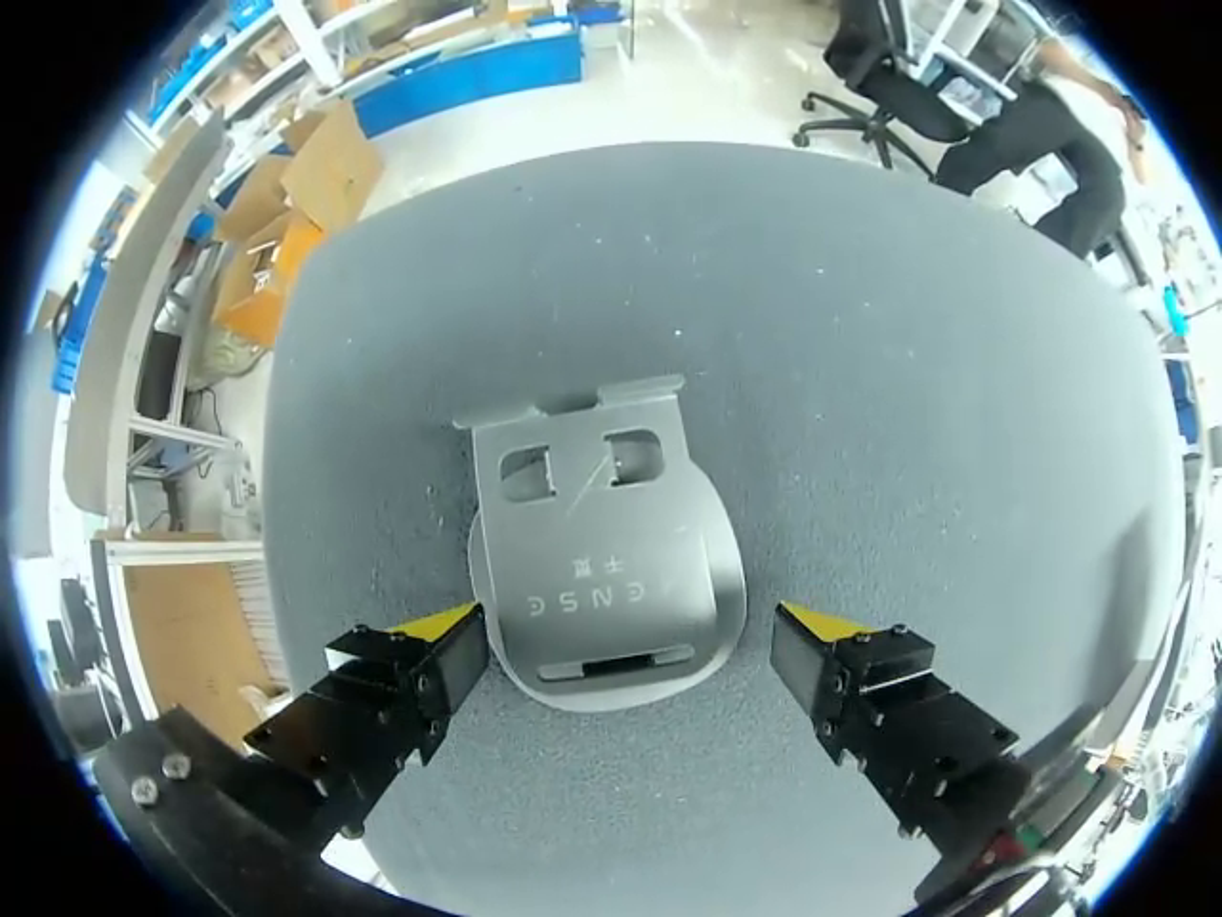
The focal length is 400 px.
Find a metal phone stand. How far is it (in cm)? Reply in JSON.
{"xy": [602, 545], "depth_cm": 10.5}
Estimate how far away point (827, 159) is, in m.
0.153
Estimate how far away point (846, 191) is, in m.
0.150
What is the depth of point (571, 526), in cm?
10.6
